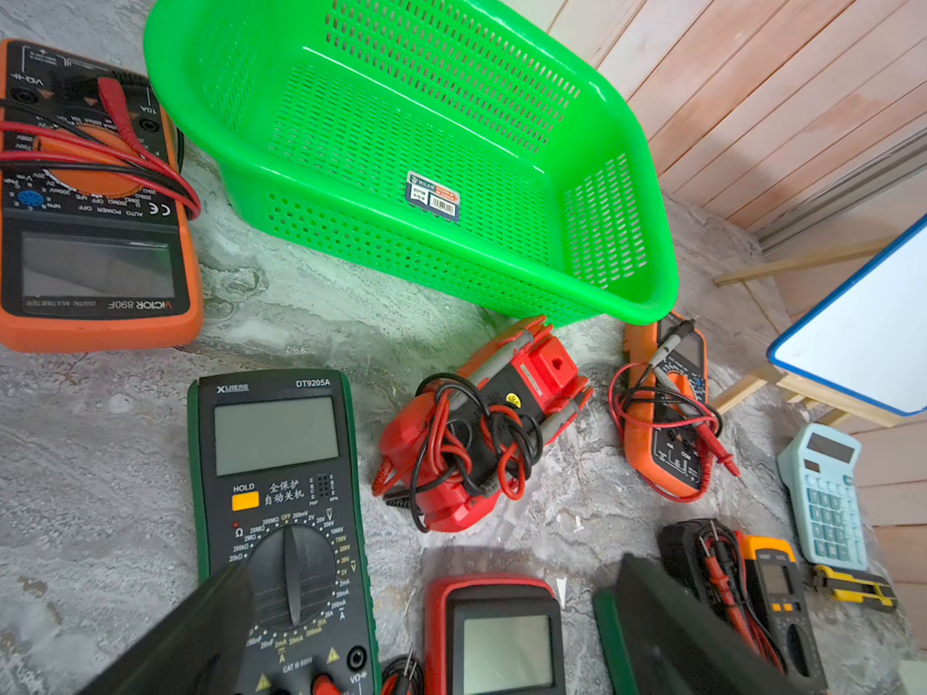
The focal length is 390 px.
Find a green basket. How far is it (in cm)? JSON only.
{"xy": [640, 150], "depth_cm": 36.8}
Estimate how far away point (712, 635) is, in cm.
6.8
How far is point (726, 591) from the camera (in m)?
0.292
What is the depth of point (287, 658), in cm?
18.0
